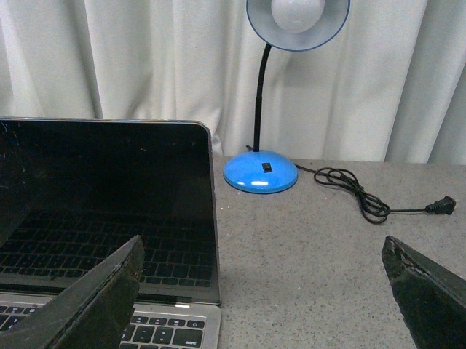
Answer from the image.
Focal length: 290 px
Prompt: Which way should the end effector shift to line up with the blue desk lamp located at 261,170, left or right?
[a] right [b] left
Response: a

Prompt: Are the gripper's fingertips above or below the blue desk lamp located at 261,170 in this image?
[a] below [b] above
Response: a

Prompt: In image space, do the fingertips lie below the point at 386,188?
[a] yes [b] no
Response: a

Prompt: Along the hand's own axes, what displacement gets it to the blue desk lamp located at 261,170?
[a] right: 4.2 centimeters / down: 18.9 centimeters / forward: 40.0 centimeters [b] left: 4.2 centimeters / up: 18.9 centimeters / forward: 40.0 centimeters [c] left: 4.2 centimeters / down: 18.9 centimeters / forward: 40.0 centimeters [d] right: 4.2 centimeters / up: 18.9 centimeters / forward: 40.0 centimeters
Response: a

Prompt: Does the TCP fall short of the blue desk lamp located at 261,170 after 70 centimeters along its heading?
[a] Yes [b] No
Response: b

